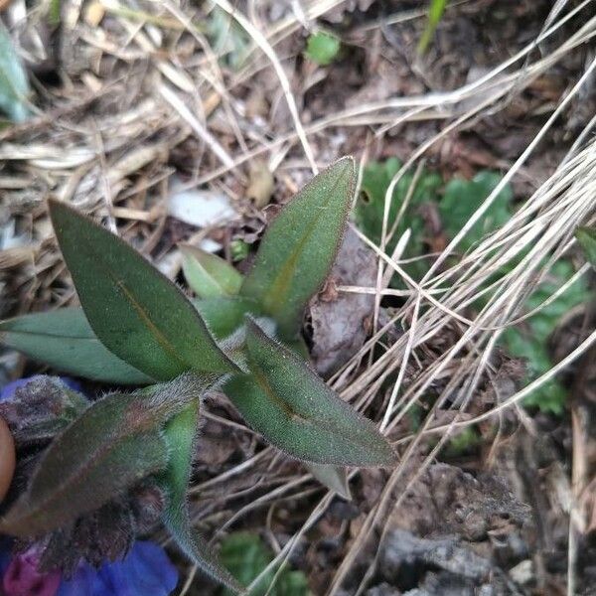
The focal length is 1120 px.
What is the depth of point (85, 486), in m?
0.243
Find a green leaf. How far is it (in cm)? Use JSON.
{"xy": [133, 302], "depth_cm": 26.7}
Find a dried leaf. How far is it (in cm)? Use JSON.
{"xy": [260, 184], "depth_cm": 33.6}
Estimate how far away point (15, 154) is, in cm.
32.7
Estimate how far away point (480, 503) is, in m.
0.307
